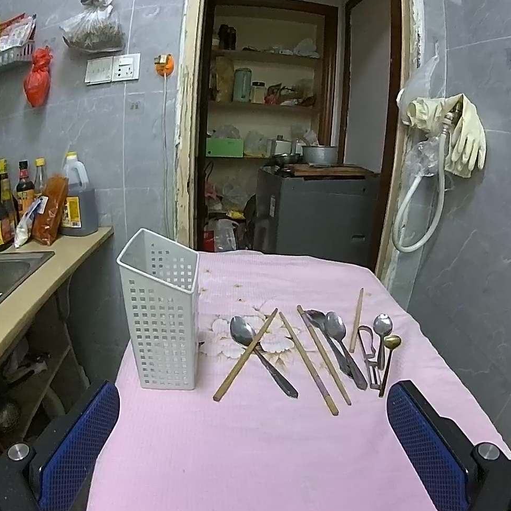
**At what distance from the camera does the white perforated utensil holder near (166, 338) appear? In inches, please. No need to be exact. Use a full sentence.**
In this image, the depth of the white perforated utensil holder near (166, 338) is roughly 13in.

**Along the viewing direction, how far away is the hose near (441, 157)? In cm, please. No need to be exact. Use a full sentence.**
The camera sees the hose near (441, 157) at a depth of 76cm.

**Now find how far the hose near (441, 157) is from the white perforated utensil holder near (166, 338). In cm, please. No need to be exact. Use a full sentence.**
The vector from the white perforated utensil holder near (166, 338) to the hose near (441, 157) has a length of 88cm.

